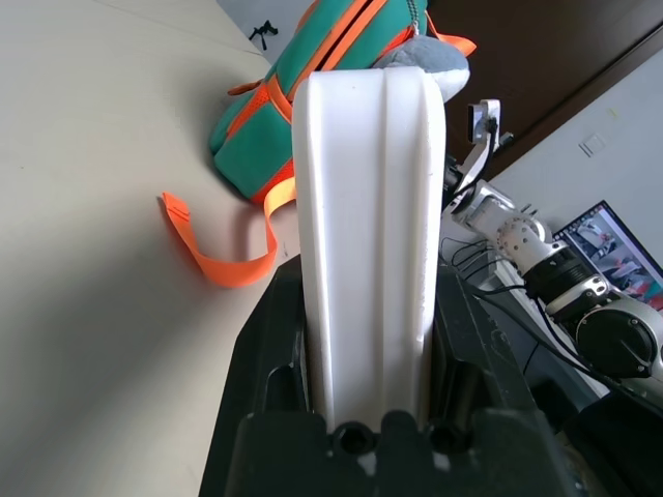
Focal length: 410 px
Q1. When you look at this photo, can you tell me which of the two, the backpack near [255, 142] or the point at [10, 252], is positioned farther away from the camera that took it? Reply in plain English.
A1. My answer is the backpack near [255, 142].

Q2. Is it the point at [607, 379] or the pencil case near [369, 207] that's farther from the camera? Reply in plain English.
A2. Farther: the point at [607, 379]

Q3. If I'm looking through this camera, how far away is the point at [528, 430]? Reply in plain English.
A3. Looks like 6.2 centimeters.

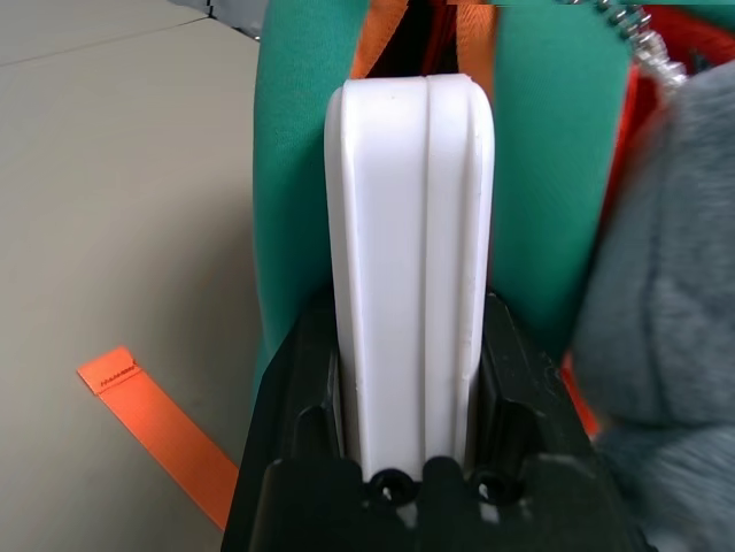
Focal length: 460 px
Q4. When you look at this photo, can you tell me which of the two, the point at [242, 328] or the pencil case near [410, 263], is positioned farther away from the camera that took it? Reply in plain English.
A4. My answer is the point at [242, 328].

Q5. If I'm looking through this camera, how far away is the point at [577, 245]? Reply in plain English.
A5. Looks like 10.4 centimeters.

